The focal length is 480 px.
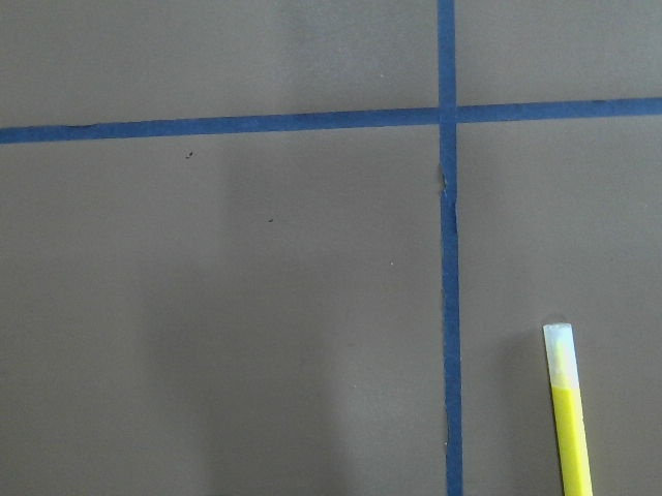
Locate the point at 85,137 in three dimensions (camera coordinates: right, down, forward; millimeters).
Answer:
(-156, -69, 302)

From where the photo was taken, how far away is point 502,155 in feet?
0.946

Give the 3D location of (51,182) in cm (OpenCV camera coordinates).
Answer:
(-17.9, -4.1, 30.4)

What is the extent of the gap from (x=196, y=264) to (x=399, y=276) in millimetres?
127

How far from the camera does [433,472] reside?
11.64 inches

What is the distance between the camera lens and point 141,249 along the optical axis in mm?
302

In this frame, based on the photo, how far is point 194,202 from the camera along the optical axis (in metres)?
0.299

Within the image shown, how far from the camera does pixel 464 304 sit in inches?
11.50

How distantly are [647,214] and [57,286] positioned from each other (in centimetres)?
36.7

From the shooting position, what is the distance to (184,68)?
297 mm

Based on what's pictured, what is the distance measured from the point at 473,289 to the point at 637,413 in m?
0.124

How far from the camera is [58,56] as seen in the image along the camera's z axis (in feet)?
0.989

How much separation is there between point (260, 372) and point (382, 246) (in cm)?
11.0

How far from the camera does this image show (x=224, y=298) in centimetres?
30.0

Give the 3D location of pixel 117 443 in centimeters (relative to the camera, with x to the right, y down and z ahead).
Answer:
(-13.8, 12.7, 30.6)

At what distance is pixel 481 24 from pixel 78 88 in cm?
25.3

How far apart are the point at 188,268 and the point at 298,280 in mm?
70

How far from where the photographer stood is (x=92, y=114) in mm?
301
